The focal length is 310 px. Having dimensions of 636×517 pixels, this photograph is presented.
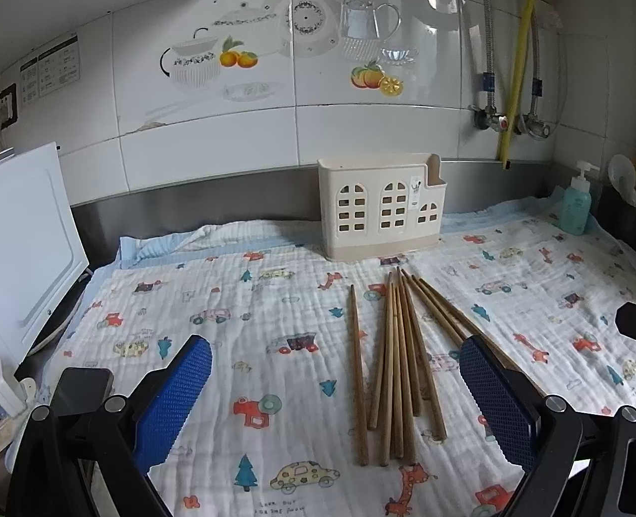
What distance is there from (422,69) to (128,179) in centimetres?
58.9

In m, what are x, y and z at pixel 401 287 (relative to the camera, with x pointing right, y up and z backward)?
(0.108, -0.037, -0.388)

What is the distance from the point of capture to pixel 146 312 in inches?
14.53

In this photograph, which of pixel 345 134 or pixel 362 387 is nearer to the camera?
pixel 362 387

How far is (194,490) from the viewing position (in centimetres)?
17.4

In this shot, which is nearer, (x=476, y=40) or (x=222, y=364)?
(x=222, y=364)

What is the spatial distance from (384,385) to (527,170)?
0.639m

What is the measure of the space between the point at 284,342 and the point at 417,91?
0.493m

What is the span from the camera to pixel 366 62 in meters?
0.462

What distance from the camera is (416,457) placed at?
0.195m

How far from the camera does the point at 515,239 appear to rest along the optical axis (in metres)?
0.481

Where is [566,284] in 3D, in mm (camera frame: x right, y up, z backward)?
(376, -42, -357)

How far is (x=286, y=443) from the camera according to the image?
0.218 meters

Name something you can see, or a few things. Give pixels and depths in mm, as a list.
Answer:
- cloth (282,308): 371 mm

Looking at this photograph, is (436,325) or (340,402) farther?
(436,325)

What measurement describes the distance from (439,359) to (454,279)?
151mm

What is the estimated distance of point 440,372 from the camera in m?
0.269

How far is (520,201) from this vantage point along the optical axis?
613mm
